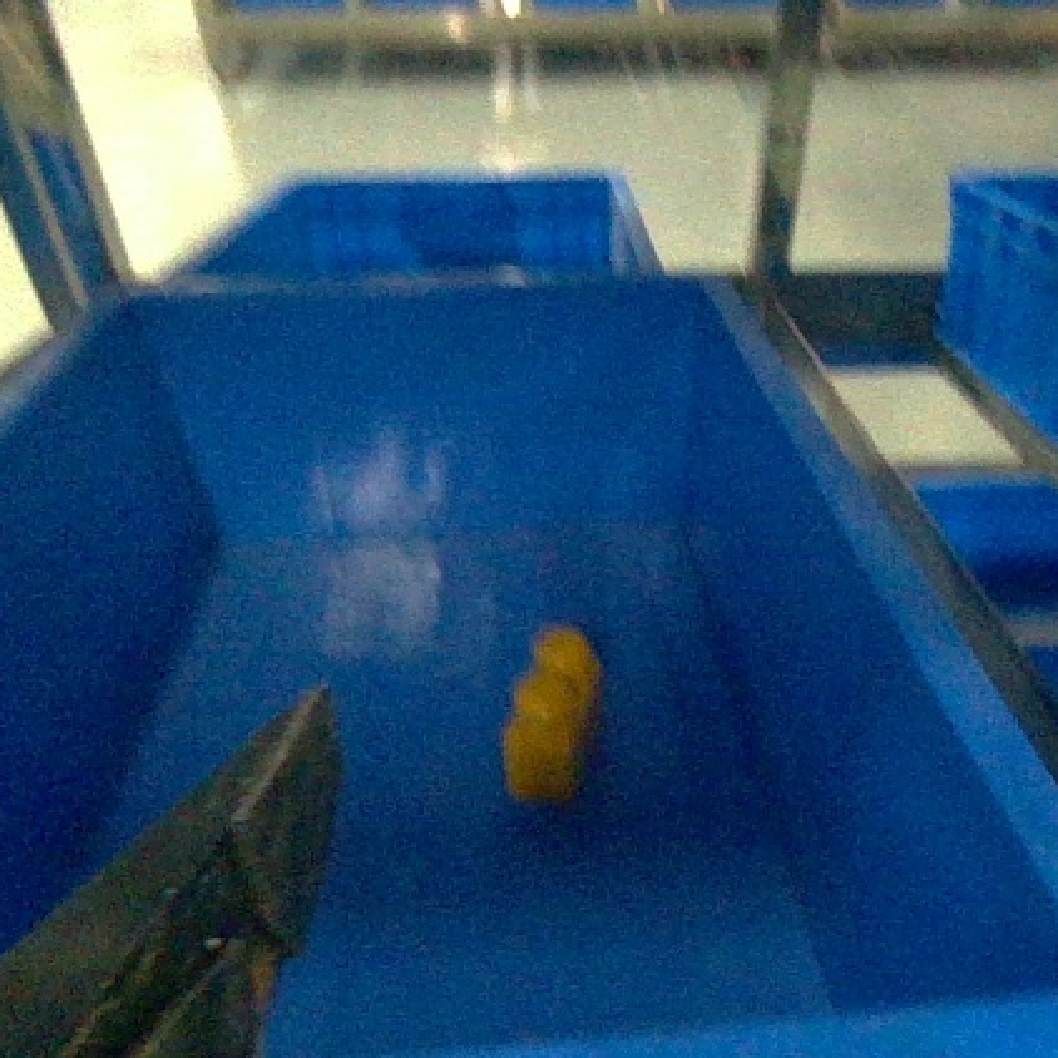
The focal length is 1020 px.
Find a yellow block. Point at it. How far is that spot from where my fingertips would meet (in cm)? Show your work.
Where the fingertips would meet: at (710, 750), depth: about 10.0 cm
Yellow block: at (550, 713), depth: about 44.0 cm
Forward = object depth - fingertip depth = 44.0 - 10.0 = 34.0 cm
Right of the fingertips: about -4.0 cm
Down from the fingertips: about 6.1 cm
Distance = sqrt(forward^2 + right^2 + down^2) = sqrt(34.0^2 + (-4.0)^2 + 6.1^2) = 34.8 cm
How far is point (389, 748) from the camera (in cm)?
49.4
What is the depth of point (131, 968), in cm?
6.8
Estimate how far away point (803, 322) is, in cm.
105.1
